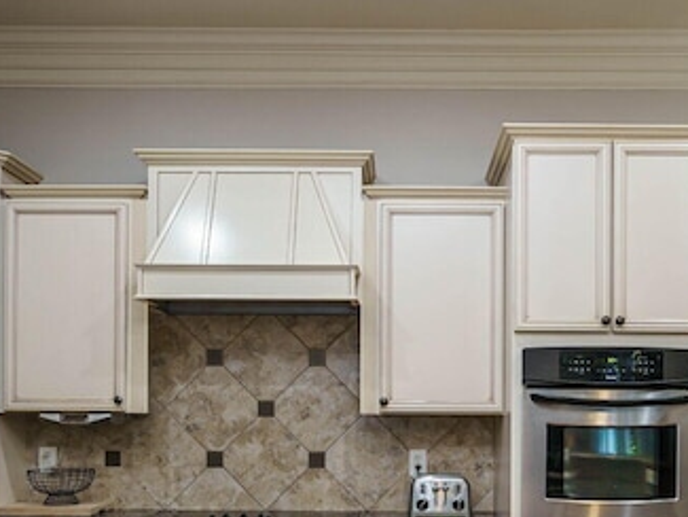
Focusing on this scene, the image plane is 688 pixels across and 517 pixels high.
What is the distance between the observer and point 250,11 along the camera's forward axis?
3.54m

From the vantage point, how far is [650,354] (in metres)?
2.84

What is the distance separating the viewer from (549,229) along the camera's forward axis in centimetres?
298

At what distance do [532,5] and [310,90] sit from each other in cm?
107

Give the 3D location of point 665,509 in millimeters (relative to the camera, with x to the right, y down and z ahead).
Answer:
(1216, 945, 2737)

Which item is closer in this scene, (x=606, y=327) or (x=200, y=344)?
(x=606, y=327)

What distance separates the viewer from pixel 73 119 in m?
3.84

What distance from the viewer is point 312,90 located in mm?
3758

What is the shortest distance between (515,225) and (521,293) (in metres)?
0.27

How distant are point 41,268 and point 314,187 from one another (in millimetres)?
1188

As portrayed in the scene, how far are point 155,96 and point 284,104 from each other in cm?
61

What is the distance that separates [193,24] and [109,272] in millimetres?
1195

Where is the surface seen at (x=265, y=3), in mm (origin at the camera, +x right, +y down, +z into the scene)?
(-320, -1065, 3463)

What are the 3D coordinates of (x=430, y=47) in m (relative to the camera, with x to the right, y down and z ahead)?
(0.41, -0.95, 3.66)

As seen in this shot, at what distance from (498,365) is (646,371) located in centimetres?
59

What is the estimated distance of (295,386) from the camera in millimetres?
3547

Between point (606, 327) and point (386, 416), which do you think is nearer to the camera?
point (606, 327)

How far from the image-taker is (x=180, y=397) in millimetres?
3579

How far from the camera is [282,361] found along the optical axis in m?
3.57

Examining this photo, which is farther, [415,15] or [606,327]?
[415,15]

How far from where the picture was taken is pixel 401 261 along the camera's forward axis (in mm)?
3227
